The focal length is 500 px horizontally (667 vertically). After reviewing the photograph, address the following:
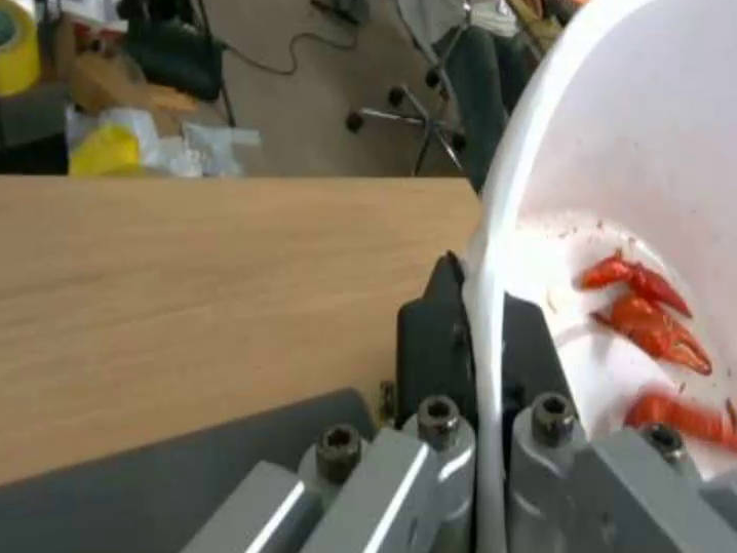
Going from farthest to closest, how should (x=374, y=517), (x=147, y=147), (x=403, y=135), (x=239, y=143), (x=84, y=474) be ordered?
(x=403, y=135) > (x=239, y=143) > (x=147, y=147) > (x=84, y=474) > (x=374, y=517)

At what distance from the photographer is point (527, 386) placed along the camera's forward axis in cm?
10.4

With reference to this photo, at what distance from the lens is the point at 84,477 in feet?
1.402

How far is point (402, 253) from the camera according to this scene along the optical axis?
0.726 metres

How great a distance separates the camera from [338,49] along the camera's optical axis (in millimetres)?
2715

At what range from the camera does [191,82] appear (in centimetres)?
189.0

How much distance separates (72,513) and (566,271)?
0.404 metres

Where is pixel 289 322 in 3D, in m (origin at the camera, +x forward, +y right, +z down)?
(0.587, -0.089, 0.040)

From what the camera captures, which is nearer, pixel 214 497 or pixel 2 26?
pixel 214 497

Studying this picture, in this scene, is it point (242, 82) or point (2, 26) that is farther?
point (242, 82)

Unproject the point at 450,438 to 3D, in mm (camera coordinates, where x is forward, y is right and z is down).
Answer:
(95, 16, 23)

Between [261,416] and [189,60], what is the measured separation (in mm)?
1625

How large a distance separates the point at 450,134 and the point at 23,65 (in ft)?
6.225

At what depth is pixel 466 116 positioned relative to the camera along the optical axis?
1.851m

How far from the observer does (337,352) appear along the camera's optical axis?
0.590 metres

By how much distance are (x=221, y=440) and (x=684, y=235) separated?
1.353ft

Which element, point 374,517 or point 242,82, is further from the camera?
point 242,82

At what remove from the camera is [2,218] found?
527mm

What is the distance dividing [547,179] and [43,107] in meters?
0.816

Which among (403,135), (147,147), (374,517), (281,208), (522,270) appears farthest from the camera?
(403,135)

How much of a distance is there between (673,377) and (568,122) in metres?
0.099

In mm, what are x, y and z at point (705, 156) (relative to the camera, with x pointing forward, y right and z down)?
(196, 141, -38)

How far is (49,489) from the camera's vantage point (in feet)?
1.360
